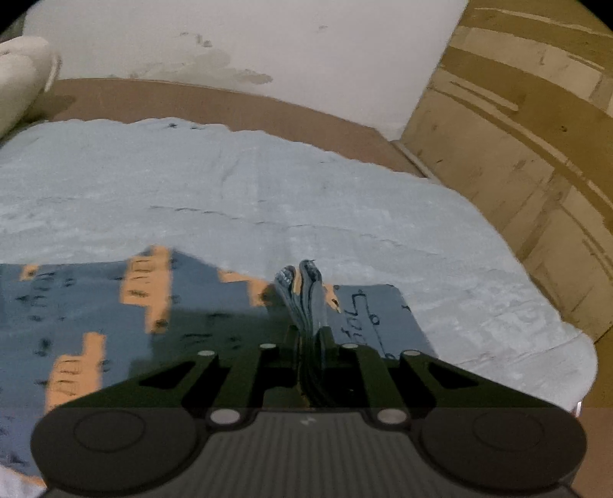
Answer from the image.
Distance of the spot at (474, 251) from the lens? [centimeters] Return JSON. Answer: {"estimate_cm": 52}
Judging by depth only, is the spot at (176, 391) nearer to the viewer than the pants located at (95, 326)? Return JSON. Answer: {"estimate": true}
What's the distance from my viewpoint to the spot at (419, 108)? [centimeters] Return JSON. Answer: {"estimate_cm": 126}
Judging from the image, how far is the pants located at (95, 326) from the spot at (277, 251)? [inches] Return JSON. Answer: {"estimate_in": 8}
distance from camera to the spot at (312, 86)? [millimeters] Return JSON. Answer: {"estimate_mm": 1168}
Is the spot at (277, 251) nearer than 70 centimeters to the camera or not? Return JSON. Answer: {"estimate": true}
